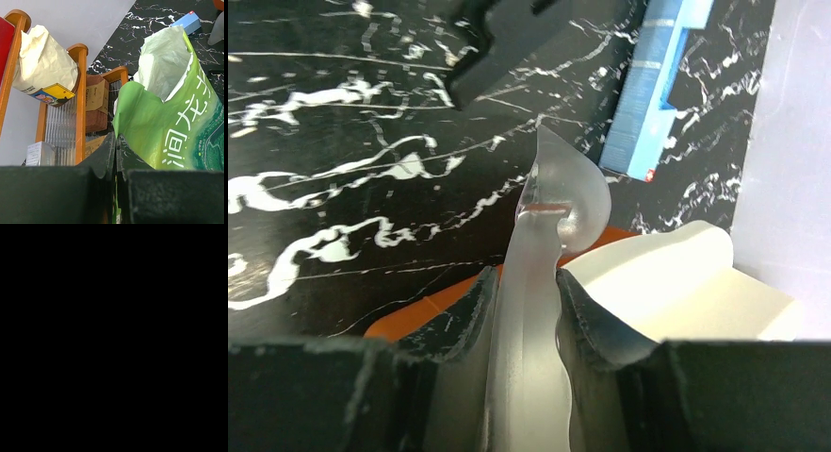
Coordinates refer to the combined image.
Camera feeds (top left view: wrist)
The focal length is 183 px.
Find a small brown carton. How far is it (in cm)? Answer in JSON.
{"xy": [96, 105], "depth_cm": 47.3}
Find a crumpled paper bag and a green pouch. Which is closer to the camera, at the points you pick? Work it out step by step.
Crumpled paper bag: at (44, 65), depth ≈ 32.9 cm
Green pouch: at (180, 126), depth ≈ 20.6 cm
Comparison: 20.6 < 32.9
Answer: green pouch
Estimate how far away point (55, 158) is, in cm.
37.3
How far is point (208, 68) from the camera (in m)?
0.415
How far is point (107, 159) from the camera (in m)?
0.089
